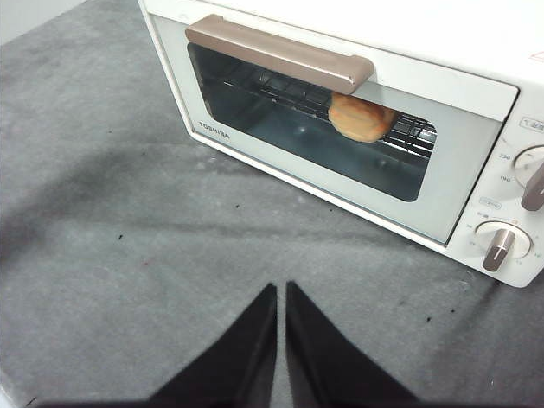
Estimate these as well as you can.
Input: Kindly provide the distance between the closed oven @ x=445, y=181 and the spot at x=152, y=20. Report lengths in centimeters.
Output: 28.0cm
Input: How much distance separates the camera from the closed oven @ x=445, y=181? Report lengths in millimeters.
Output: 270mm
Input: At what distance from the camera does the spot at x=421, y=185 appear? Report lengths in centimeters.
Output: 28.9cm
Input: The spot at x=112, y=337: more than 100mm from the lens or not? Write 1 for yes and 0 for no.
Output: 1
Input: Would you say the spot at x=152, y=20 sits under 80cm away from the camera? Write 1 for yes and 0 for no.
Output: 1
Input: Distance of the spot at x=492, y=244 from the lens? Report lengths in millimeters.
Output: 267mm
